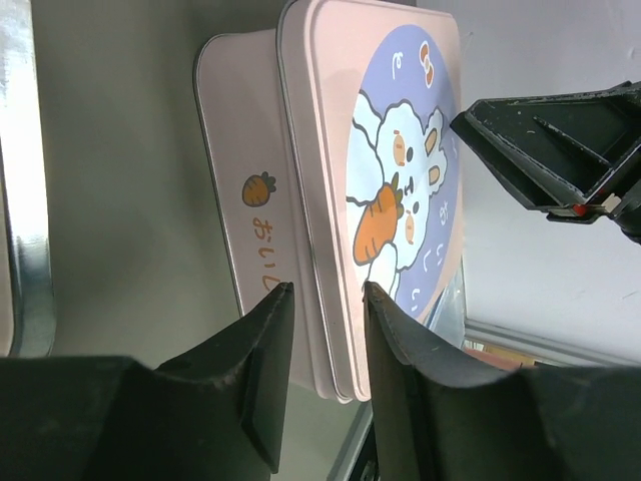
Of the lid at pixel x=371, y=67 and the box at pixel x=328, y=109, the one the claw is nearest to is the box.
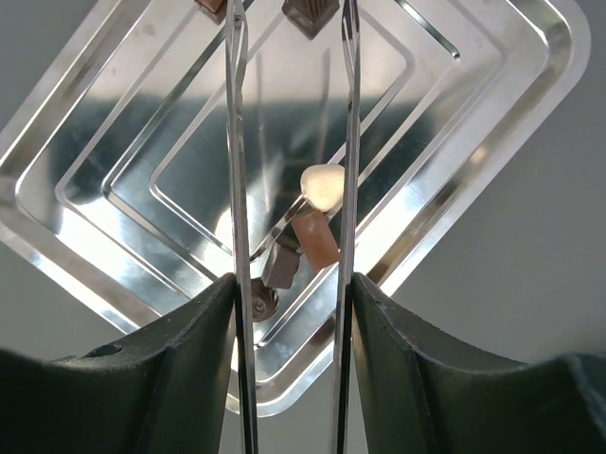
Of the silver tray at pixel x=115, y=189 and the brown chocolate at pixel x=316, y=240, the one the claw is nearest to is the brown chocolate.
